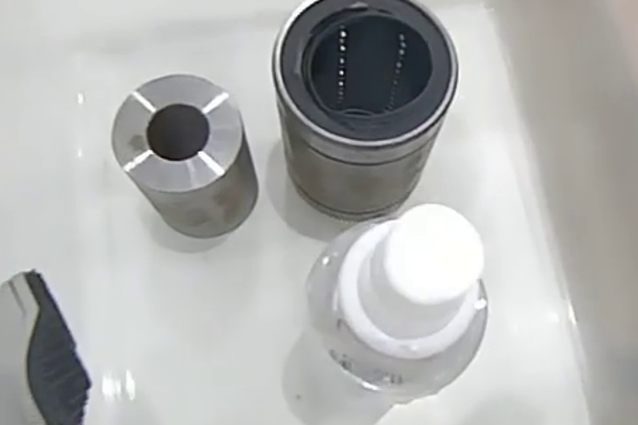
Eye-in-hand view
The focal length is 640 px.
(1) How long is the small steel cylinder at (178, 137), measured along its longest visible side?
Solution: Approx. 2.2 inches
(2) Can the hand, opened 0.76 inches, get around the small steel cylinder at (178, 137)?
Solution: No
